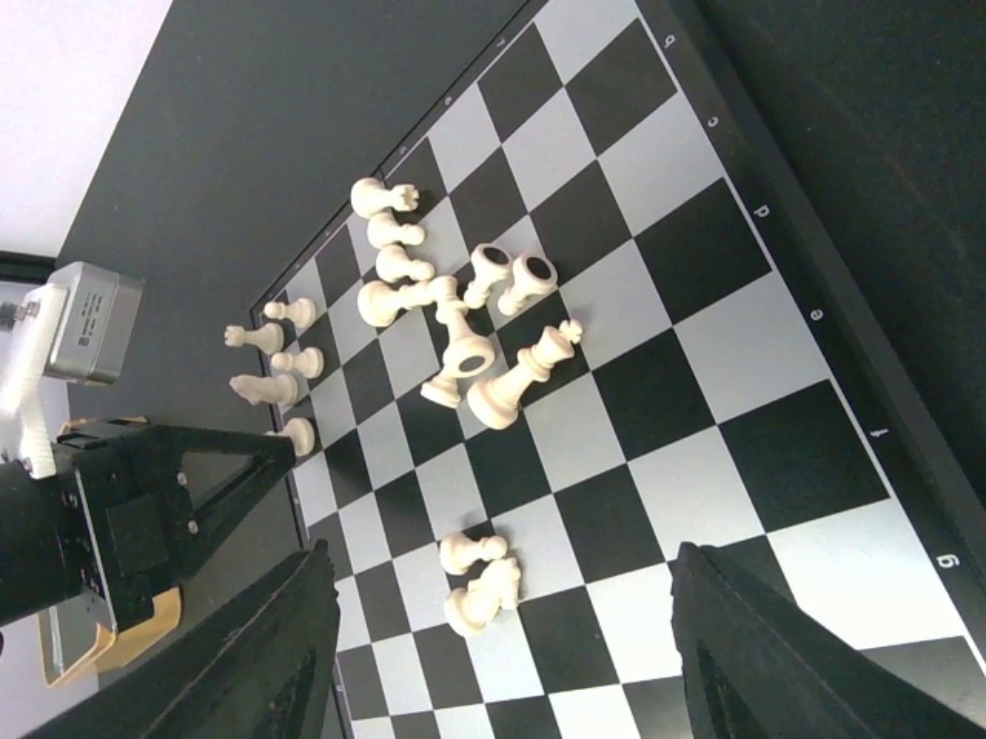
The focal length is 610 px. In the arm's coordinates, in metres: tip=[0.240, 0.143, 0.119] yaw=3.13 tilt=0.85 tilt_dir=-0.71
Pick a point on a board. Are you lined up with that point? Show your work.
Board: at (714, 414)
Spot straight below the gripper: (729, 502)
Error right in the image ≈ -0.003 m
Error up in the image ≈ 0.024 m
Image right, in the arm's axes = (cos(yaw), sin(yaw)) = (cos(3.13), sin(3.13)) = (-1.000, 0.012)
Image up, in the arm's axes = (-sin(yaw), cos(yaw)) = (-0.012, -1.000)
Move = error right × image right + error up × image up = -0.003 × (-1.000, 0.012) + 0.024 × (-0.012, -1.000) = (0.003, -0.024) m
New position = tip + move = (0.240, 0.143) + (0.003, -0.024) = (0.243, 0.119) m
Length of the move = √(0.003² + (-0.024)²) = 0.024 m
Lined up (within 0.02 m)? 0.024 ≥ 0.02, so no
